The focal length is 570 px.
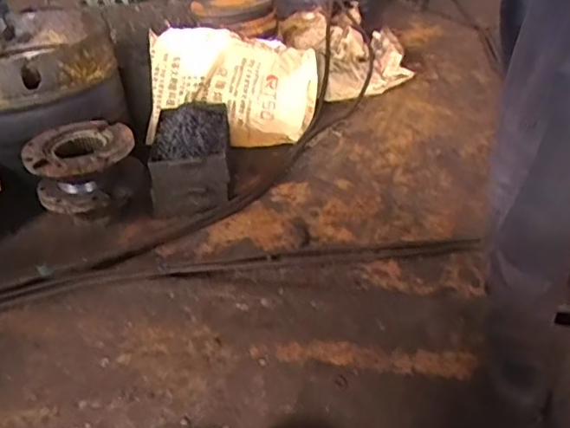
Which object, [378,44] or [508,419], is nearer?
[508,419]

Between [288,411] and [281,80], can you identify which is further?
[281,80]

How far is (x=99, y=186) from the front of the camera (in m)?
1.476

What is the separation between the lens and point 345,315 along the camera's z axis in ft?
3.817

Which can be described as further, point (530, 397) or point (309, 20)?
point (309, 20)

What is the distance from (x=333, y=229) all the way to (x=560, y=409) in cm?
68.0

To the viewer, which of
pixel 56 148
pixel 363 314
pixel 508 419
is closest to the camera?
pixel 508 419

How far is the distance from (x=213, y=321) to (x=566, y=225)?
2.325 ft

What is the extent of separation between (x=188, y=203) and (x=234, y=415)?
2.292 feet

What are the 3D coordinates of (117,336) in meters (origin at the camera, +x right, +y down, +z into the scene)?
(-0.342, 0.250, 1.160)

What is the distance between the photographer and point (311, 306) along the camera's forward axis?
3.915ft

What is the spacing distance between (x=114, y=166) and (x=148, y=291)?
383 mm

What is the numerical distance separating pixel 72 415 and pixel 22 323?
32.2 cm

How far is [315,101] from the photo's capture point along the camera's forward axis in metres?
1.999

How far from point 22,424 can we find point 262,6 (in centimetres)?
147.7

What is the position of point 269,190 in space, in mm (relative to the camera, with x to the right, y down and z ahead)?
(-46, -72, 1718)

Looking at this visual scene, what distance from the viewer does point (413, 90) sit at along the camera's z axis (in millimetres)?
2317

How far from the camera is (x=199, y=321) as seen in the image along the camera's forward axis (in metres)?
1.189

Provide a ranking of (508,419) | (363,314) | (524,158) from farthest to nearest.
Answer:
(363,314) → (508,419) → (524,158)

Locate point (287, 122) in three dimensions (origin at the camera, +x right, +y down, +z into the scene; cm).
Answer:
(0.8, -31.7, 197.5)

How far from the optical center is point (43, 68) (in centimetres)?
156.5

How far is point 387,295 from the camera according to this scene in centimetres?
123.3

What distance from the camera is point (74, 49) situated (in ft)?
5.281
